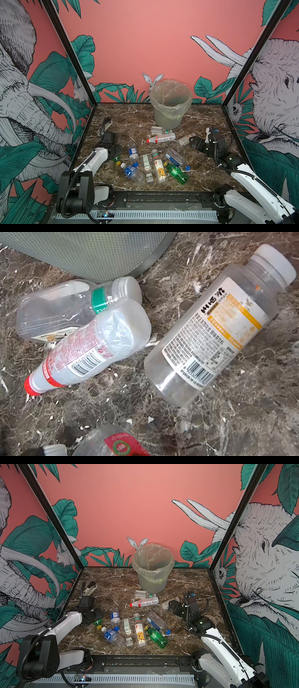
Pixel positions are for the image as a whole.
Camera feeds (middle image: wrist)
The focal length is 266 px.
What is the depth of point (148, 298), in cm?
33.1
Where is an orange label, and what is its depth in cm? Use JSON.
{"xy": [213, 333], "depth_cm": 21.7}
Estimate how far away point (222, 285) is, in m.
0.220
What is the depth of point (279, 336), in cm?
24.4
